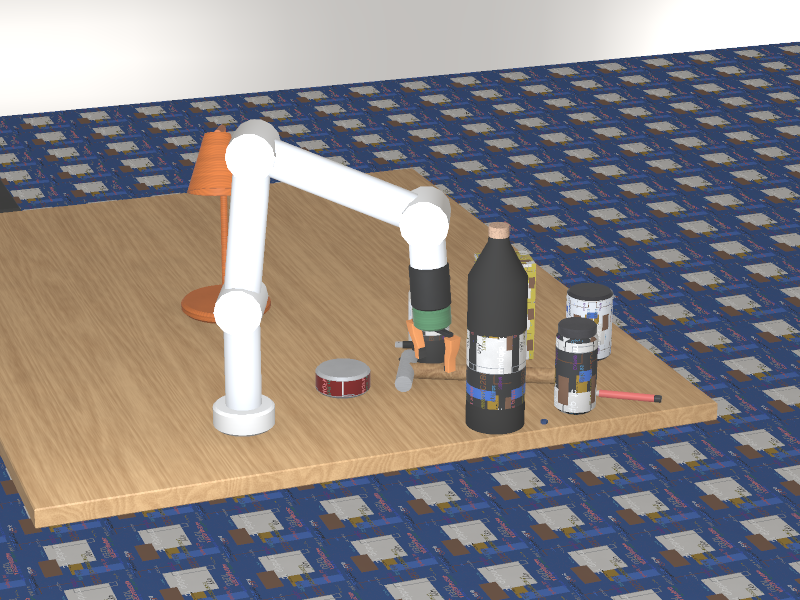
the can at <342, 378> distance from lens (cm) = 322
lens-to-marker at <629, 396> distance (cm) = 323
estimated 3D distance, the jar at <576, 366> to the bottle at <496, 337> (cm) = 16
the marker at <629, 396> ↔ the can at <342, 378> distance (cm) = 44
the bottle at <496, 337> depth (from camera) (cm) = 306
